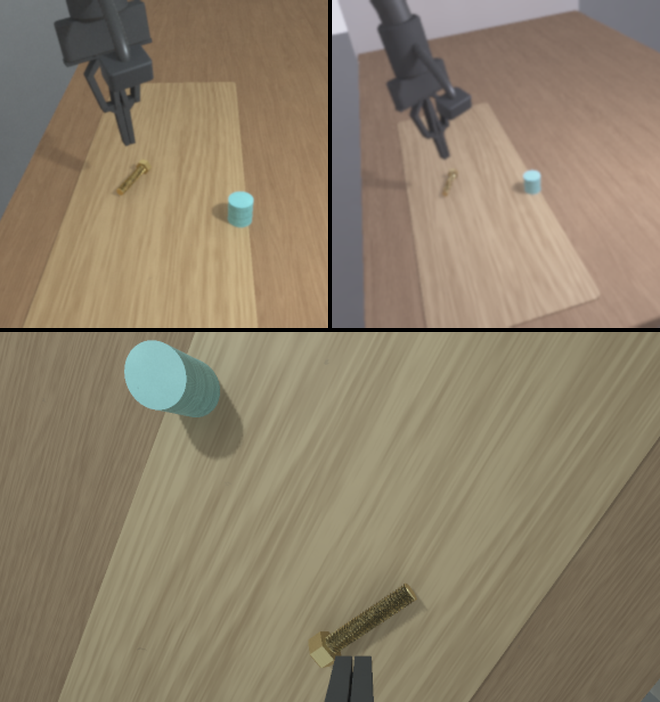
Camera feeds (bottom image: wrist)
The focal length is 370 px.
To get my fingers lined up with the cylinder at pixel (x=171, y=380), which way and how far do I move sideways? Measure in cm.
left by 8.9
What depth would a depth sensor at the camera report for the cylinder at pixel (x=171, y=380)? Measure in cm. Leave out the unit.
17.4
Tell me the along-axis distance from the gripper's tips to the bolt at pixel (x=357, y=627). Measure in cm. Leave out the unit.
6.4
